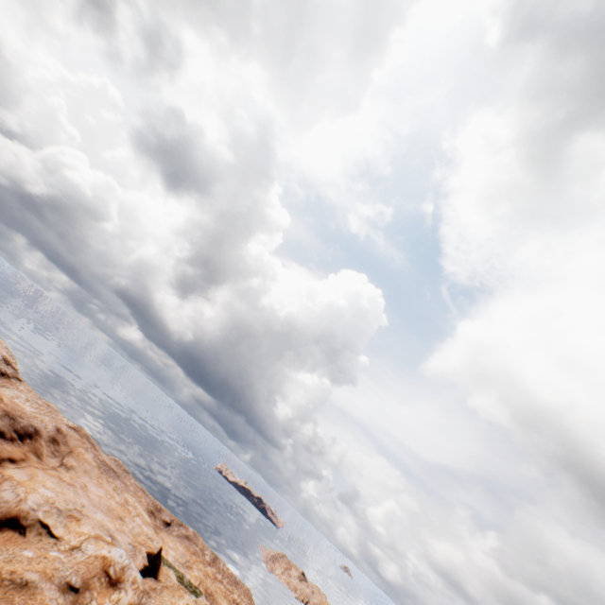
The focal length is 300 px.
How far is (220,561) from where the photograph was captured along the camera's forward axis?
141ft

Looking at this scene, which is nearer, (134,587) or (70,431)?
(134,587)

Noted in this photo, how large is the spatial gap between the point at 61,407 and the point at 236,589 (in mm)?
58651

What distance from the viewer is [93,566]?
18.9 m

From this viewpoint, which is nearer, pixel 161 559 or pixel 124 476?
pixel 161 559

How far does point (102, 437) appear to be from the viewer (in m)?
75.8

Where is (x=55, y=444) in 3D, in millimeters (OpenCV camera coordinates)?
(-22166, 12757, 27125)

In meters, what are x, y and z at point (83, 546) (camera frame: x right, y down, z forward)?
(-14.95, 16.70, 20.67)

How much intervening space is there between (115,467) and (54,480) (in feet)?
45.9

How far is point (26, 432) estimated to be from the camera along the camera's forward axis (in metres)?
23.9

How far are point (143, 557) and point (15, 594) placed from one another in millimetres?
14095

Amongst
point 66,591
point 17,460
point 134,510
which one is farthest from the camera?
point 134,510

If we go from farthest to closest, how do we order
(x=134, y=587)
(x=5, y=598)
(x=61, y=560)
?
1. (x=134, y=587)
2. (x=61, y=560)
3. (x=5, y=598)

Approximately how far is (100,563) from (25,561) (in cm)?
448

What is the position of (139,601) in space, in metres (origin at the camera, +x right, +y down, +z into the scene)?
(-10.34, 18.98, 19.19)

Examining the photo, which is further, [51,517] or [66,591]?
[51,517]

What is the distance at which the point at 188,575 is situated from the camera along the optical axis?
114ft

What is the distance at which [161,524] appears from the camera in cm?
3841

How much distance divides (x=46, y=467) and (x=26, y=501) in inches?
228

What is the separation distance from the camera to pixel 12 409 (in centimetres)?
2352

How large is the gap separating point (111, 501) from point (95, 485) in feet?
6.80

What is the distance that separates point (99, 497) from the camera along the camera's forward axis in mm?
27125

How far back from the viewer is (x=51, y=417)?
1135 inches
